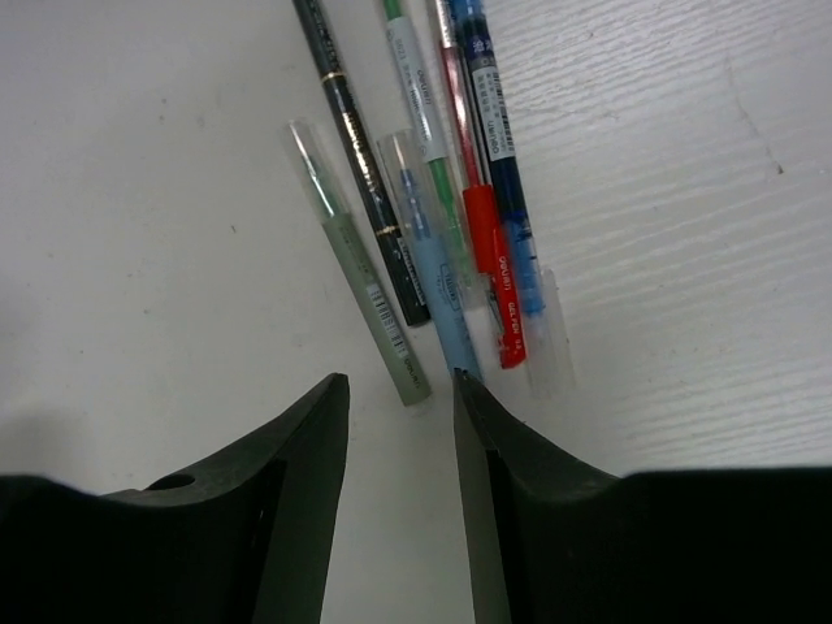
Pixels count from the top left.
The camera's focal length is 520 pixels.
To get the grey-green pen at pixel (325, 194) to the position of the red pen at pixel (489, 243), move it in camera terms 60 millimeters right, 22 millimeters down and 20 millimeters back.
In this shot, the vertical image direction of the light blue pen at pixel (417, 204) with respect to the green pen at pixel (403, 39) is down.
